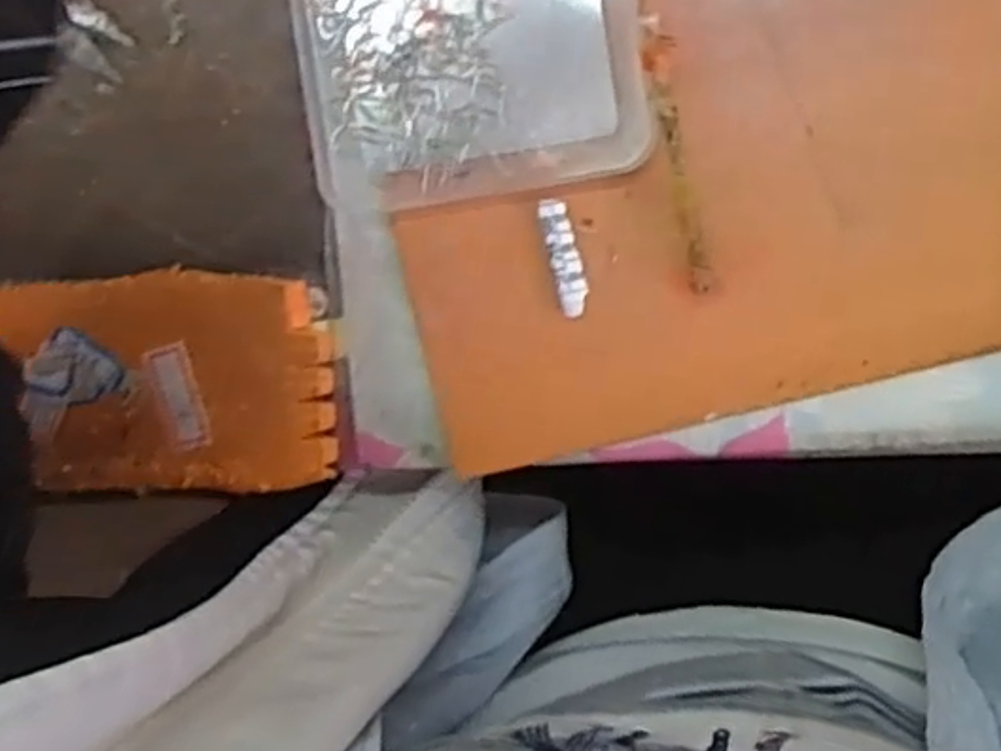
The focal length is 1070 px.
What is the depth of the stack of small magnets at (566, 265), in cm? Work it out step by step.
Edges: (548, 197), (579, 319)
Real size: about 3.9 cm
Size in the image = sqrt((579 - 548)^2 + (319 - 197)^2) = 126 px
Distance from the camera = focal length * real size / size in the image = 1070 * 3.9 / 126 = 33.1 cm
